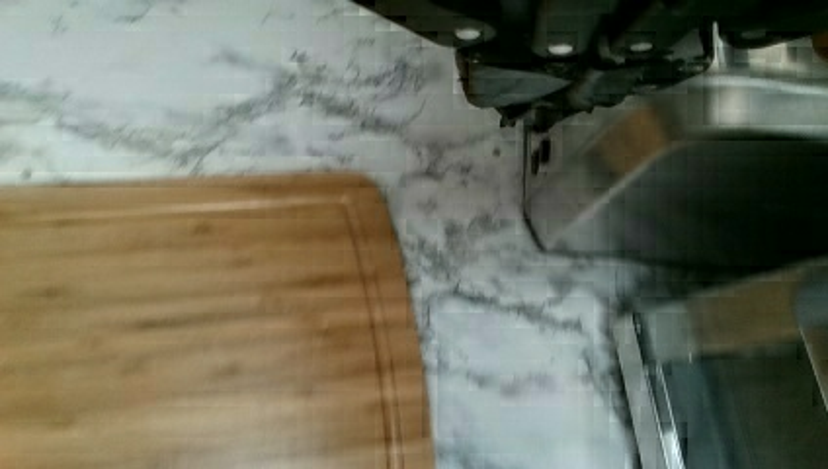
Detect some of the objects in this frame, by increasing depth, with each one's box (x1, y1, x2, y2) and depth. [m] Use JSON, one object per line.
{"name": "stainless steel sink", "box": [525, 43, 828, 272], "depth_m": 0.265}
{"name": "wooden cutting board", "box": [0, 174, 434, 469], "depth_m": 0.335}

